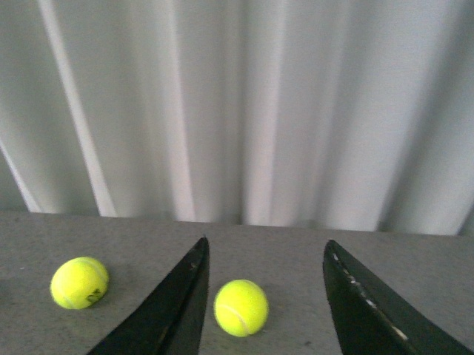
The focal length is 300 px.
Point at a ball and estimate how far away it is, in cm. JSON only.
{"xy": [241, 308], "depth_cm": 35.0}
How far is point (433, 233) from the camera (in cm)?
56.7
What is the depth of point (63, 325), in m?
0.388
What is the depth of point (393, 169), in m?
0.488
